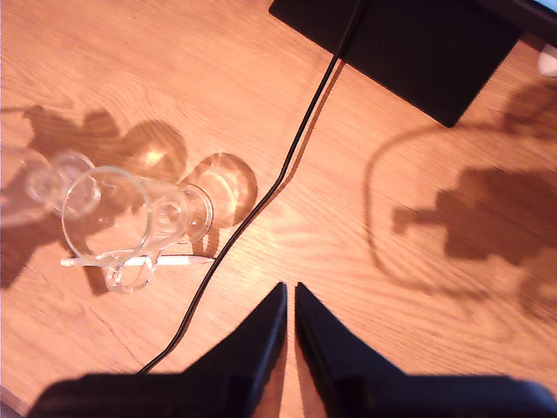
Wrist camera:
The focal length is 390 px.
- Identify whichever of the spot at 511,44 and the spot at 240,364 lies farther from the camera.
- The spot at 511,44.
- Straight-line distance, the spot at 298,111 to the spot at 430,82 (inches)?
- 4.3in.
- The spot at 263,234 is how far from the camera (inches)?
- 13.6in.
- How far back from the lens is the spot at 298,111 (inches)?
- 13.4in.
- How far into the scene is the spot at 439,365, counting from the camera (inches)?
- 12.5in.
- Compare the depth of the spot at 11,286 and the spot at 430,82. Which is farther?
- The spot at 11,286.
